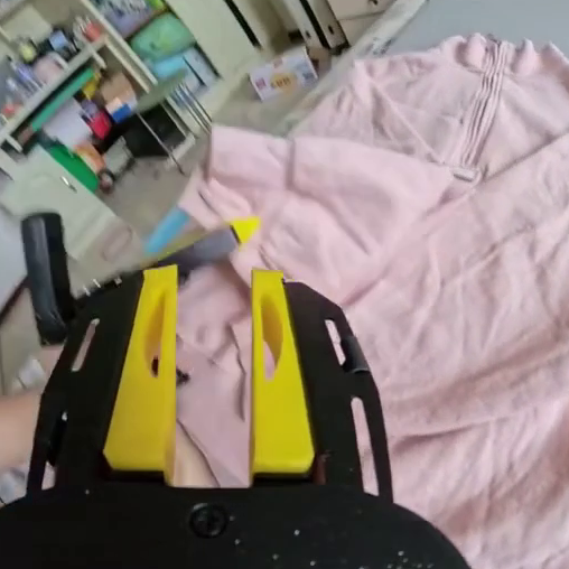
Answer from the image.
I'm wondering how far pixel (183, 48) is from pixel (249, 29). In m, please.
about 0.667 meters
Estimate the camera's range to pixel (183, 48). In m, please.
about 1.967 meters
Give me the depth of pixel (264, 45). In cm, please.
about 237.7 centimeters
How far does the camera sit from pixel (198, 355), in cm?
about 35.0 centimeters
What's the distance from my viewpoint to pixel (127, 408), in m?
about 0.064 meters
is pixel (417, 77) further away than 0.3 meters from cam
yep
